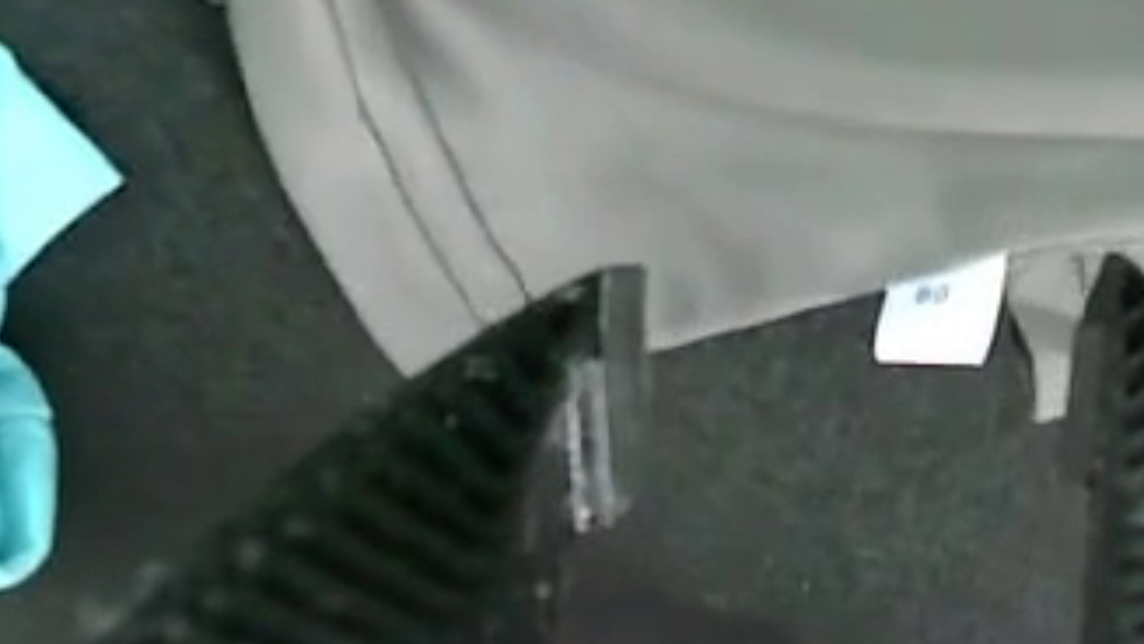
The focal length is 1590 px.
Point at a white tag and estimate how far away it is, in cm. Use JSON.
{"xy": [939, 316], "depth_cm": 20.6}
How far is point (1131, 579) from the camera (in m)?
0.10
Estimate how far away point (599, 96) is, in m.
0.18
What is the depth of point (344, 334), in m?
0.21
